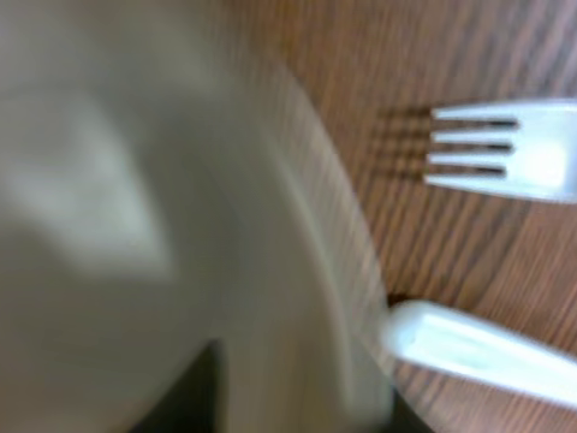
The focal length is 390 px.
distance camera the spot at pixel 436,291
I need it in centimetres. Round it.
12cm
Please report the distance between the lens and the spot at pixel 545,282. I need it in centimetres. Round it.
12cm
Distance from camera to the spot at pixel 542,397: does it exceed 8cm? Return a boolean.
true
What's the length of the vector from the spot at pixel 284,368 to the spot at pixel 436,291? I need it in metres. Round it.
0.05m
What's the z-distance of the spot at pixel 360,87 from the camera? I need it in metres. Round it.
0.10m
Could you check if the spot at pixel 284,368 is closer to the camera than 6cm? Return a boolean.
false
